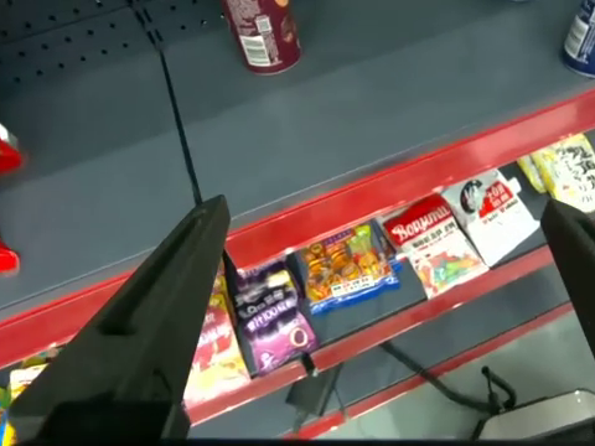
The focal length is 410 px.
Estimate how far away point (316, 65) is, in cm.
43.6
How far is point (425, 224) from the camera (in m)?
0.755
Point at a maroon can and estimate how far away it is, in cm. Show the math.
Location: (263, 26)
Edges: (237, 40), (294, 23)
Span in pixels = √((294 - 237)² + (40 - 23)²) = 59 px
Physical span ≈ 6.0 cm
Depth = focal length × physical span / span in pixels = 410 × 6.0 / 59 = 41.7 cm
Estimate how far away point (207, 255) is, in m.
0.110
